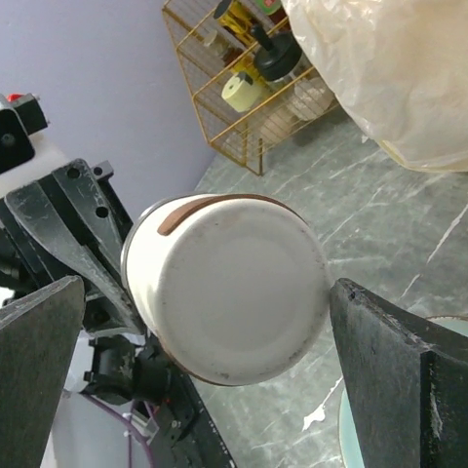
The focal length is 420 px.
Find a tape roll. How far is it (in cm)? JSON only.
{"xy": [242, 92], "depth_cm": 58.3}
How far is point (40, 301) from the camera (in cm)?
11.5
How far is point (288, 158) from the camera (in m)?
0.68
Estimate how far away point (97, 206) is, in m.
0.25
